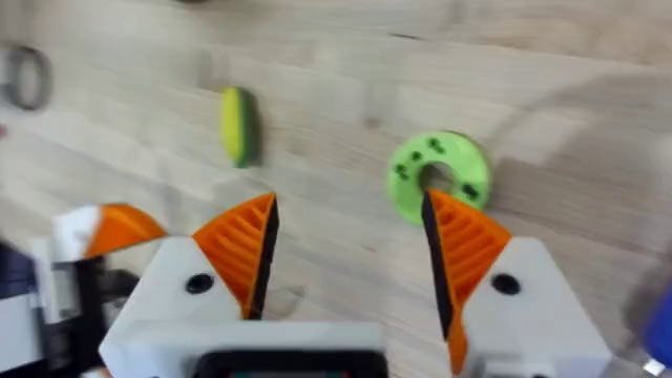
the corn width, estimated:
0.041 m.
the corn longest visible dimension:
0.088 m.
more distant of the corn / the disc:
The corn.
